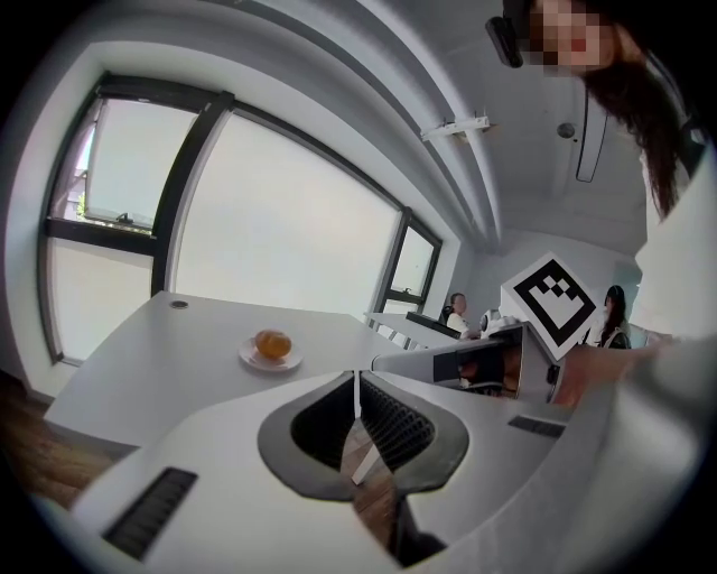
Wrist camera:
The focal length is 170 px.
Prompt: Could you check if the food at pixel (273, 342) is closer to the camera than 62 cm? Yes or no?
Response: Yes.

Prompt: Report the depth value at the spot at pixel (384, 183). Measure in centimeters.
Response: That's 120.0 cm.

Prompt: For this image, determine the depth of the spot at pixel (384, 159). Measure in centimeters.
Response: 90.8 cm or so.

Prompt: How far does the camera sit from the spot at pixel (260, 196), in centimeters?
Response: Approximately 81.6 cm.

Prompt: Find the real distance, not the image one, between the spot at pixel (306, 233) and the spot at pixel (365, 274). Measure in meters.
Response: I'd say 0.628 m.

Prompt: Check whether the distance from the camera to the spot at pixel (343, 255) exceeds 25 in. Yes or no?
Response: Yes.

